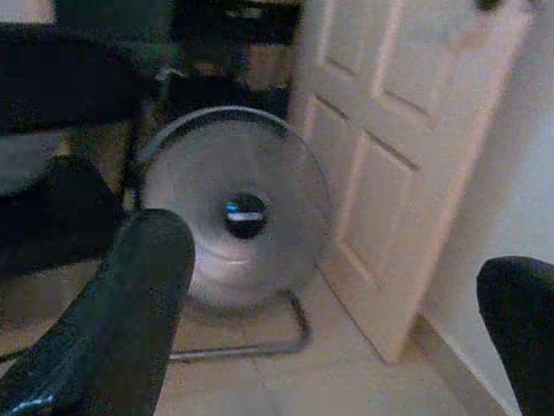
**Estimate the camera's range to the spot at pixel <219, 172>.**
94.0 centimetres

**How far away does the white panelled door near <408, 137> sit from the point where this was shot?**
95.4 centimetres

**Measure the straight-line distance from the white panelled door near <408, 137> to the spot at pixel <212, 181>.**
41.0 centimetres

**Distance of the spot at pixel <238, 247> from the lens?**
95.0 centimetres

**How much is the distance from the spot at pixel <494, 41> to the spot at pixel <238, 156>?**
50.7 centimetres

